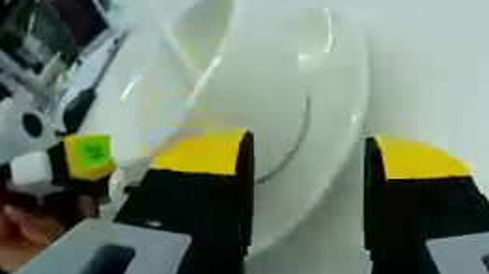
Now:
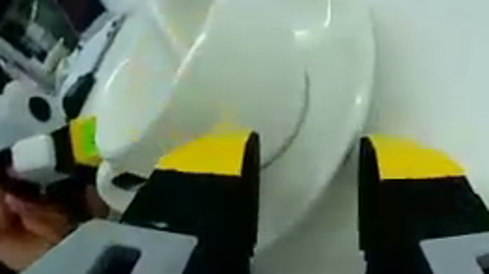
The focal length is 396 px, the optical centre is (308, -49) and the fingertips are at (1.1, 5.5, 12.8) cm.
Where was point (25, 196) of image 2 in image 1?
[24, 207]
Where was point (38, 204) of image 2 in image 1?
[36, 214]
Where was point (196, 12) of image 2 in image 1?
[211, 37]
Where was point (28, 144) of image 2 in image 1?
[26, 160]
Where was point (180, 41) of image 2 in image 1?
[194, 64]
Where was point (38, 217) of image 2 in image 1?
[36, 226]
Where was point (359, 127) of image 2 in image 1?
[353, 144]
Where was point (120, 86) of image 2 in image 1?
[132, 104]
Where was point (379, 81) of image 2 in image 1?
[374, 103]
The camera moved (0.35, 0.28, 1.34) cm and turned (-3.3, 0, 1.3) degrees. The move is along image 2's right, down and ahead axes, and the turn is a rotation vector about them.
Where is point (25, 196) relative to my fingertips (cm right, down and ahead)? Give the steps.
Same point in image 1: (24, 207)
Lens distortion: too large to triangulate
Depth by eye: about 16.4 cm
Right of the camera: about -17.9 cm
Down from the camera: about 15.5 cm
Offset = (right, down, depth) - fingertips = (-17.9, 15.5, 16.4) - (1.1, 5.5, 12.8) = (-19.0, 10.0, 3.6) cm
Is that point where the fingertips would close? no
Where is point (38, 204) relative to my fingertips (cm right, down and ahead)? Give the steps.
Same point in image 1: (36, 214)
Lens distortion: too large to triangulate
Depth by eye: about 16.5 cm
Right of the camera: about -16.9 cm
Down from the camera: about 15.9 cm
Offset = (right, down, depth) - fingertips = (-16.9, 15.9, 16.5) - (1.1, 5.5, 12.8) = (-18.0, 10.4, 3.7) cm
Is that point where the fingertips would close? no
